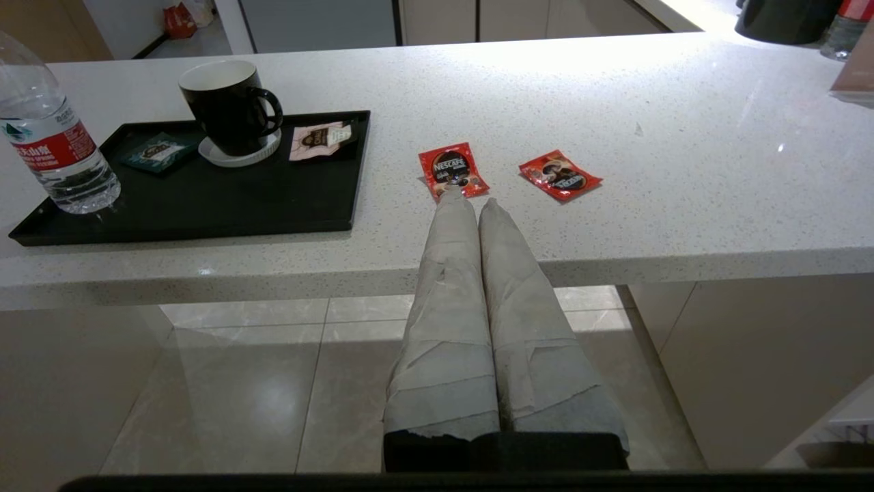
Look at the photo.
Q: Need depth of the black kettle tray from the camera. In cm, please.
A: about 51.0 centimeters
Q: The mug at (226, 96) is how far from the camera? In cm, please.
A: about 50.5 centimeters
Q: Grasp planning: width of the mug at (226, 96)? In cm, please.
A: about 8.8 centimeters
